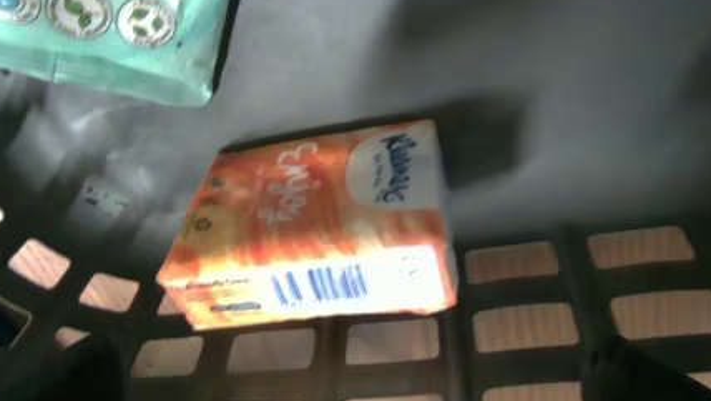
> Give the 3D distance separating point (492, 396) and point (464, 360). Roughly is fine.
About 1cm
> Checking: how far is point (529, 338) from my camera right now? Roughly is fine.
About 14cm
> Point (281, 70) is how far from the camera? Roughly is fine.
About 16cm
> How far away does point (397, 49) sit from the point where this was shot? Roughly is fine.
About 15cm
